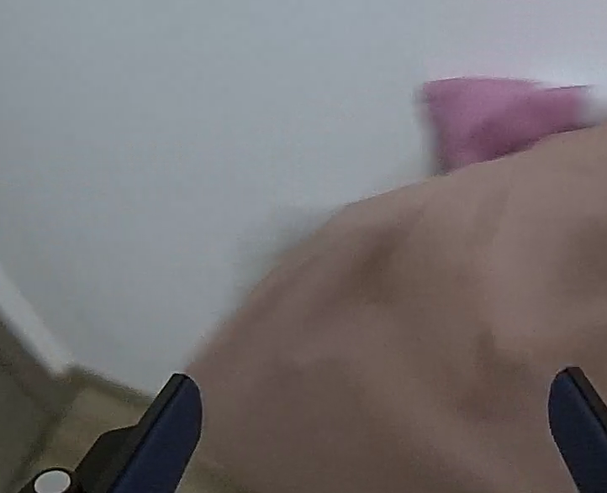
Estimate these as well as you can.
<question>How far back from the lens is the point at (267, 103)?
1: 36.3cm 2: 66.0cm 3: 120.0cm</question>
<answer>1</answer>
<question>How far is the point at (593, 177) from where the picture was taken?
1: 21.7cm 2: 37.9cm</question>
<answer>1</answer>
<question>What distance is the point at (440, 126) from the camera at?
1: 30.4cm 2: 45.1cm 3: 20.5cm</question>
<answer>1</answer>
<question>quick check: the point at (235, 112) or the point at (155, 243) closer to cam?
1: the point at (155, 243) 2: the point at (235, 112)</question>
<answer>2</answer>
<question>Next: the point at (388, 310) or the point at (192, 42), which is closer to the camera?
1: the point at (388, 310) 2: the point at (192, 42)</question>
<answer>1</answer>
